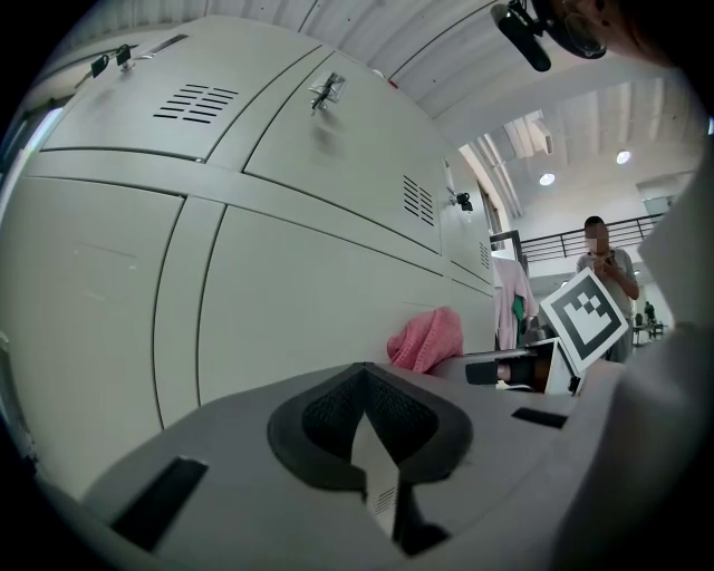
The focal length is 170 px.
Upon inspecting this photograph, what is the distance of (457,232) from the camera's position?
29.2 cm

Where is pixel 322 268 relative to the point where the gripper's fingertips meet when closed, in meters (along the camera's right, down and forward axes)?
(-0.037, -0.066, 0.022)

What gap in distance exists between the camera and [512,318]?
820mm

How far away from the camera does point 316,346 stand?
0.399 ft

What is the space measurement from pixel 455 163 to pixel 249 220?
52.6 cm

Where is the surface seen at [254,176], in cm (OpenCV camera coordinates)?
(-8.1, -8.3, 10.5)

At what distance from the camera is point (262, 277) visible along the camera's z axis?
0.346ft

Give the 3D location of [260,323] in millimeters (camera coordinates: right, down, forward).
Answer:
(-66, 27, 101)

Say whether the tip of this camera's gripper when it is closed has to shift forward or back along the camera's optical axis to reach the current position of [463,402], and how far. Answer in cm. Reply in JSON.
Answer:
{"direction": "back", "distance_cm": 5.1}

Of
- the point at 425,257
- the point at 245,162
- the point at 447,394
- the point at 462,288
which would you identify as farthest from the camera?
the point at 462,288

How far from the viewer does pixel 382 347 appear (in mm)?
157

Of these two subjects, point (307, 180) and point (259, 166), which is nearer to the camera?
point (259, 166)

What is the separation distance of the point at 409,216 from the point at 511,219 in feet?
20.961

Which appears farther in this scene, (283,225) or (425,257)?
(425,257)

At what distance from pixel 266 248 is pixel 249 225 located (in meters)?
0.020

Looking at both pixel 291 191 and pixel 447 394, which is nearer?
pixel 447 394

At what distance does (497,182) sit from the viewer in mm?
3180

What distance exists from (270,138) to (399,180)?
0.164 m

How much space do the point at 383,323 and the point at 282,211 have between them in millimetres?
133

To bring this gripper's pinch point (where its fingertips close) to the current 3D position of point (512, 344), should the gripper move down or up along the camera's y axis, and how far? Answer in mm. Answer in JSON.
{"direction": "down", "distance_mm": 312}

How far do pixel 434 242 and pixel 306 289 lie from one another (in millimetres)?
198

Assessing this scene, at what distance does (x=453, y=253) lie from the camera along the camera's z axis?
0.268 m

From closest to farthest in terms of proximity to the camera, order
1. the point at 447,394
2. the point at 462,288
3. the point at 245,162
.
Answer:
1. the point at 447,394
2. the point at 245,162
3. the point at 462,288

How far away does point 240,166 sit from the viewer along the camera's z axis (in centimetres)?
9.8

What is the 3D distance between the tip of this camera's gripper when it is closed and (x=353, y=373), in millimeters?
19

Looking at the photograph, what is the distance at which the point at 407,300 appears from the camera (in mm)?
185

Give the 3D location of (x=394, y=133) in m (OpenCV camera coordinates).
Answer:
(0.057, -0.248, 0.218)
